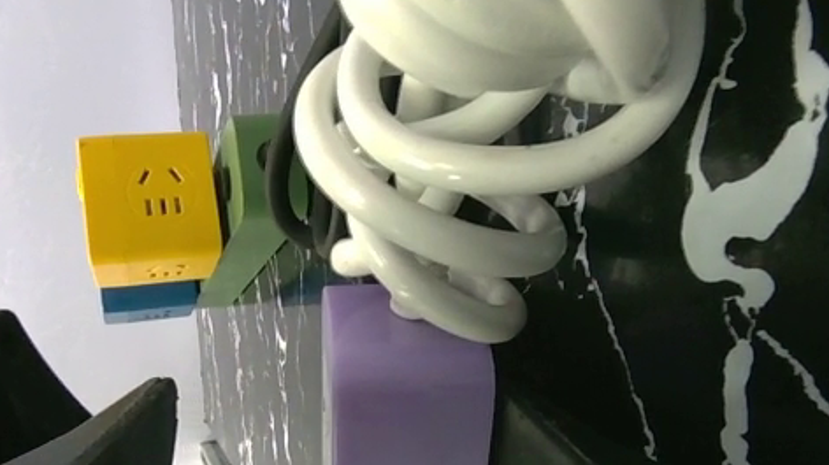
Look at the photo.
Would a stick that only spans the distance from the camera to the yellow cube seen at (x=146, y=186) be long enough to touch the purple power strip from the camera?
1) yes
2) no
1) yes
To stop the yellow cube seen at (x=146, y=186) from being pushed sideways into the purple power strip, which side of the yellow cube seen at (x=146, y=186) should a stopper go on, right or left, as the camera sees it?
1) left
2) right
2) right
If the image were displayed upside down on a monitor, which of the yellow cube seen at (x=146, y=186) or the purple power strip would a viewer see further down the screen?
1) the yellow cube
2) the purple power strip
1) the yellow cube
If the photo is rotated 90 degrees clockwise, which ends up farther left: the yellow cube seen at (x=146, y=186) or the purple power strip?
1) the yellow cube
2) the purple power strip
2) the purple power strip
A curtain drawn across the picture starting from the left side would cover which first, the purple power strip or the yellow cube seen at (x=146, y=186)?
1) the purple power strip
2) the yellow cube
2) the yellow cube
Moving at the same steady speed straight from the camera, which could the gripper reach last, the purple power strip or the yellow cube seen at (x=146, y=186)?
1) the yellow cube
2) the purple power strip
1) the yellow cube
